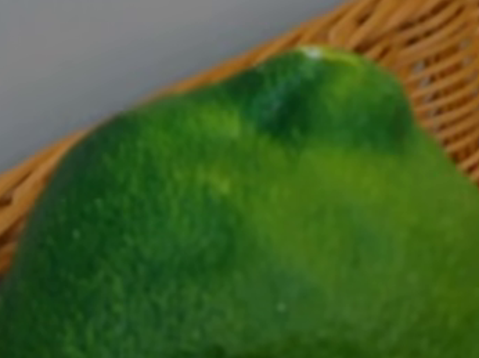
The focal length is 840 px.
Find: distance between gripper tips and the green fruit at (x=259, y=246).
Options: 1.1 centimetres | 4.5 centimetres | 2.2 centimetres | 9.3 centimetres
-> 4.5 centimetres
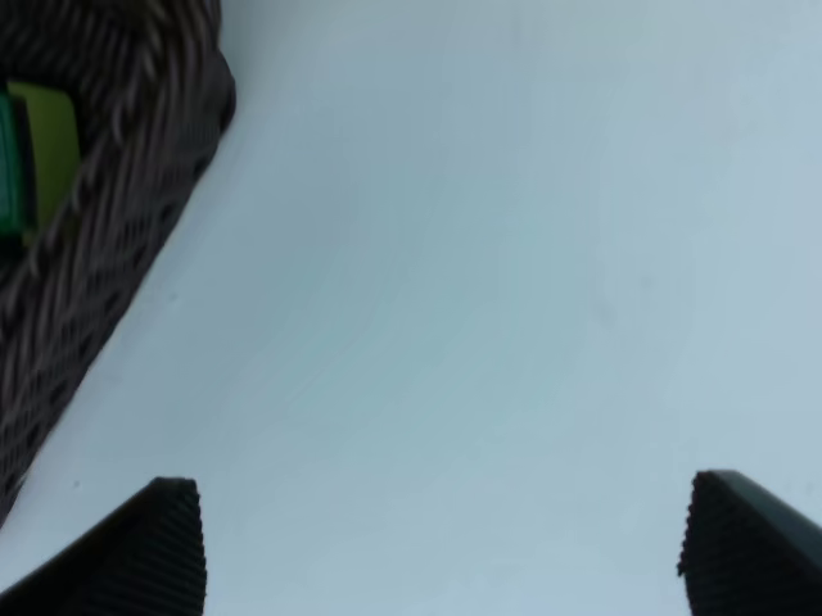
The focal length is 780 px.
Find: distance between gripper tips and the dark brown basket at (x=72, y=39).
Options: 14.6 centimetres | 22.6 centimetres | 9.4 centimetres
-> 22.6 centimetres
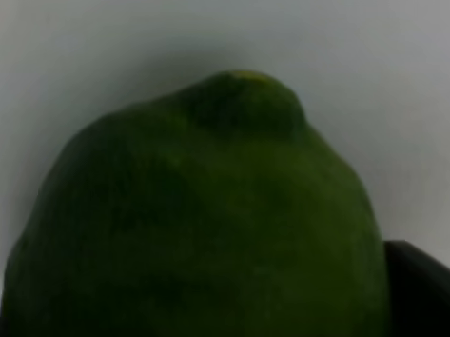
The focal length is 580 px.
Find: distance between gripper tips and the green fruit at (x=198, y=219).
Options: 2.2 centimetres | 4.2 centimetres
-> 4.2 centimetres
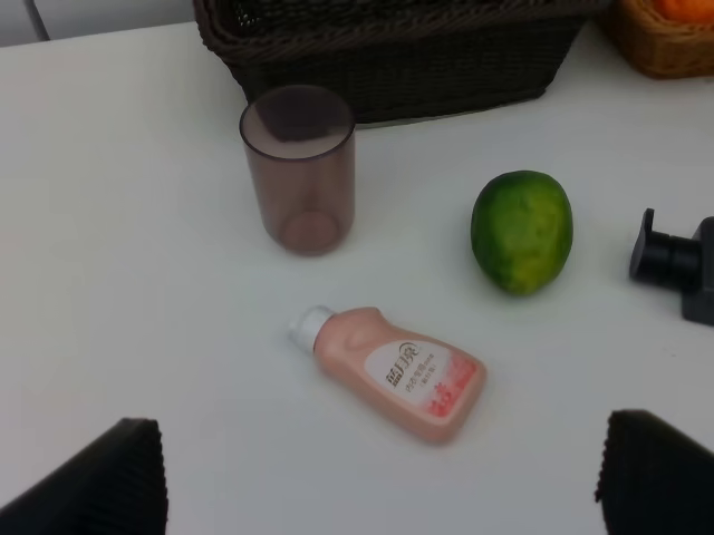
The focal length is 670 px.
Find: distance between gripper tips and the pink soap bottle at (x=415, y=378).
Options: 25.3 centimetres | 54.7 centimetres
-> 25.3 centimetres
